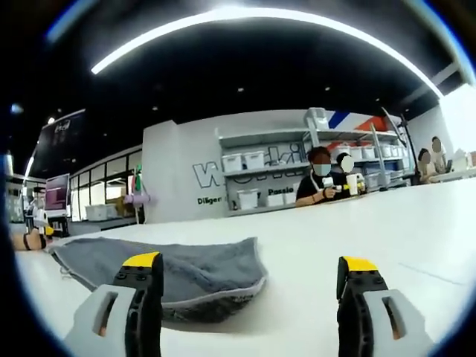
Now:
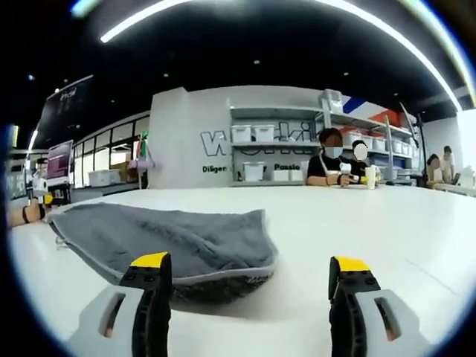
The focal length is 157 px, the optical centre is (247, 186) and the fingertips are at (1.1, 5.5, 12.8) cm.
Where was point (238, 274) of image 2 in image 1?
[228, 295]
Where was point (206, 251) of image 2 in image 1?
[202, 279]
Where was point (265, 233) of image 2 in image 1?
[258, 259]
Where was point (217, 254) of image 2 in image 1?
[212, 281]
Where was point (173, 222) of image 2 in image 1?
[171, 254]
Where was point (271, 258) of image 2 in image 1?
[260, 279]
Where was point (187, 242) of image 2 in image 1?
[185, 272]
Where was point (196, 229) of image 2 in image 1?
[193, 260]
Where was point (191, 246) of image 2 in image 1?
[189, 275]
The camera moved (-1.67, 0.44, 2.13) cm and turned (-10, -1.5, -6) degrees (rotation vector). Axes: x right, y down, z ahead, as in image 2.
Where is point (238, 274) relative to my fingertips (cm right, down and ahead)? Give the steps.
Match in image 1: (228, 295)
Lens distortion: too large to triangulate
Depth by eye: about 11.8 cm
Right of the camera: about -0.8 cm
Down from the camera: about 7.5 cm
Offset = (right, down, depth) - fingertips = (-0.8, 7.5, 11.8) - (1.1, 5.5, 12.8) = (-1.9, 2.0, -1.0) cm
If I closed now, would that point be between the fingertips? no
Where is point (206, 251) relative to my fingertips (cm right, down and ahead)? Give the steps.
Match in image 1: (202, 279)
Lens distortion: too large to triangulate
Depth by eye: about 19.0 cm
Right of the camera: about -5.5 cm
Down from the camera: about 8.6 cm
Offset = (right, down, depth) - fingertips = (-5.5, 8.6, 19.0) - (1.1, 5.5, 12.8) = (-6.6, 3.1, 6.2) cm
If I closed now, would that point be between the fingertips? no
